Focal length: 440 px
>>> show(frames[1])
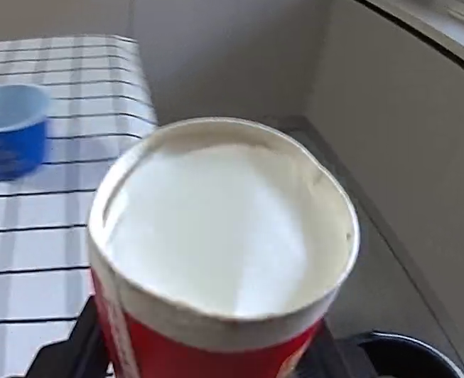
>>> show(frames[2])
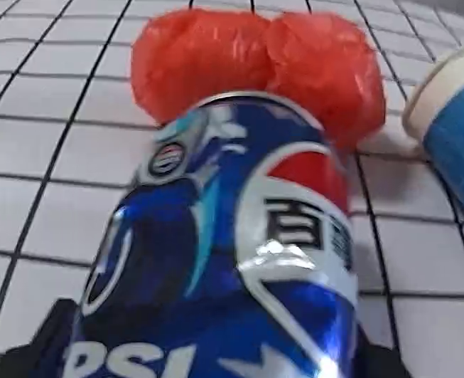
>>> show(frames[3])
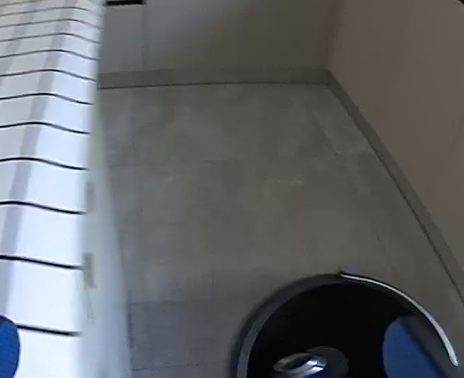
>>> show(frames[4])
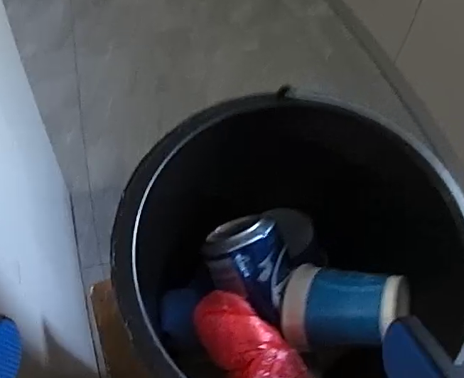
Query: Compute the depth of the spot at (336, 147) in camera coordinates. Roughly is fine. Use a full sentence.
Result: The scene depth at the spot at (336, 147) is 33 cm.
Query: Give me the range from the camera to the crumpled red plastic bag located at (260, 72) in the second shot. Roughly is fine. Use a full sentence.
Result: Relative to the camera, the crumpled red plastic bag located at (260, 72) in the second shot sits at a depth of 17 cm.
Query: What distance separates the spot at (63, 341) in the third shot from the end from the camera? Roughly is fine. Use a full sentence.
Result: The spot at (63, 341) in the third shot from the end appears at a camera distance of 9 cm.
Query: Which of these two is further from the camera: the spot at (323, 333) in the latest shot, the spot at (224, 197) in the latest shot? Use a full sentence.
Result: Between the spot at (323, 333) in the latest shot and the spot at (224, 197) in the latest shot, the more distant from the lens is the spot at (224, 197) in the latest shot.
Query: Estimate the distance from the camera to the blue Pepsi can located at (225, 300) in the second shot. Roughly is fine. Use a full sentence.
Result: The blue Pepsi can located at (225, 300) in the second shot has a depth from the camera of 8 cm.
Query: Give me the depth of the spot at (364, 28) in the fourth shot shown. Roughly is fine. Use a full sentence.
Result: The image puts the spot at (364, 28) in the fourth shot shown at a depth of 134 cm.
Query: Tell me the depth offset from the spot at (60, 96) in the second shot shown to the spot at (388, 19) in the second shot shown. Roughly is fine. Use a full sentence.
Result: Behind the spot at (60, 96) in the second shot shown, at a greater camera distance, sits the spot at (388, 19) in the second shot shown, by 12 cm.
